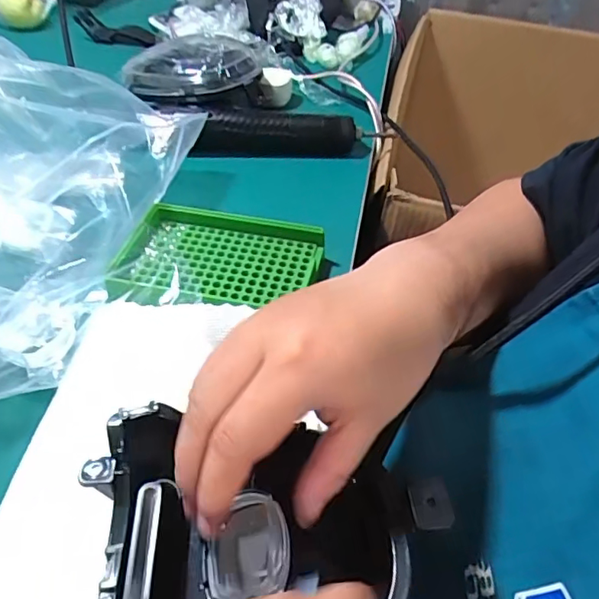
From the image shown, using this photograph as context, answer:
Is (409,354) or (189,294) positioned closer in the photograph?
(409,354)

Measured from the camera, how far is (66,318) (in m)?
0.343

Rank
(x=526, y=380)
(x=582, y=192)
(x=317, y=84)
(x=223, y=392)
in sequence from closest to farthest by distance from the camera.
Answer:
(x=223, y=392) → (x=526, y=380) → (x=582, y=192) → (x=317, y=84)

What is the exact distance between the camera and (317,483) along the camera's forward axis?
21.7 cm

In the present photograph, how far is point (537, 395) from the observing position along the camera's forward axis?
9.35 inches

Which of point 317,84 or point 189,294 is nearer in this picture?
point 189,294

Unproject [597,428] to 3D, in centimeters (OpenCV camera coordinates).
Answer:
(11.8, 5.1, 20.8)

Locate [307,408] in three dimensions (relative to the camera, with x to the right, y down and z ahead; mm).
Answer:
(3, 41, 200)

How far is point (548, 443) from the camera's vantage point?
0.227 metres

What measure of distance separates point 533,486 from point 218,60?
44.5 cm

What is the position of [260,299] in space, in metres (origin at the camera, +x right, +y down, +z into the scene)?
(-0.027, 0.000, 0.365)

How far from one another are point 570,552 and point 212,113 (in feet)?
1.466

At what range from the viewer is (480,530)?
244 mm

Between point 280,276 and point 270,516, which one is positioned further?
point 280,276

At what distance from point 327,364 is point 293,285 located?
17.8 centimetres

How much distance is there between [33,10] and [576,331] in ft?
2.623

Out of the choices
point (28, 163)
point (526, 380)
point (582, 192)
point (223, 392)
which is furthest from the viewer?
point (28, 163)

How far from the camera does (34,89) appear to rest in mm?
412

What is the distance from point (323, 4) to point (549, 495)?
25.44 inches

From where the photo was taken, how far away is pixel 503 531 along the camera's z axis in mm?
235

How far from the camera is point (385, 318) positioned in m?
0.218

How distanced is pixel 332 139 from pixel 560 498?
0.392 metres

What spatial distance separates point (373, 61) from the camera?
68.3 cm
